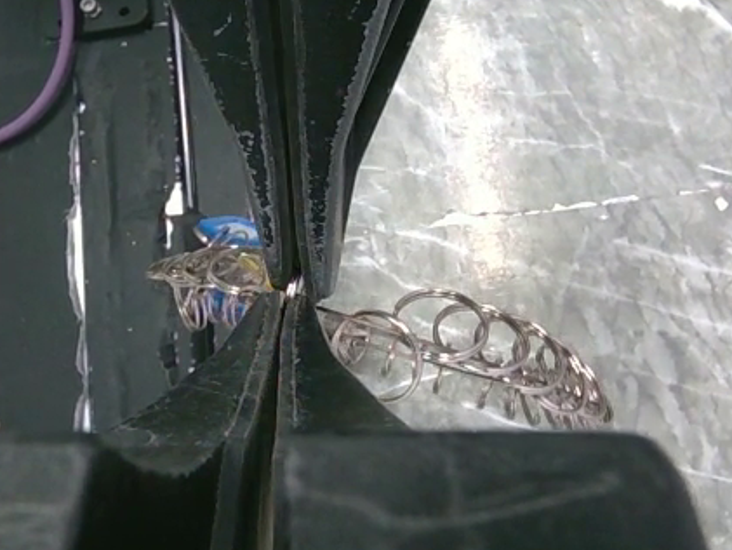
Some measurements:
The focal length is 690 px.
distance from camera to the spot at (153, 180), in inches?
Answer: 15.4 in
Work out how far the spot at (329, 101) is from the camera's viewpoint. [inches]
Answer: 4.4 in
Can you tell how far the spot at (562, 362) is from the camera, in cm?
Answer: 36.6 cm
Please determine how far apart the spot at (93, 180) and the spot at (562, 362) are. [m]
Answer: 0.282 m
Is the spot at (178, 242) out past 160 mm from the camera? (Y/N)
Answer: Y
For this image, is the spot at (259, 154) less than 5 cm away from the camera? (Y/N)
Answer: N
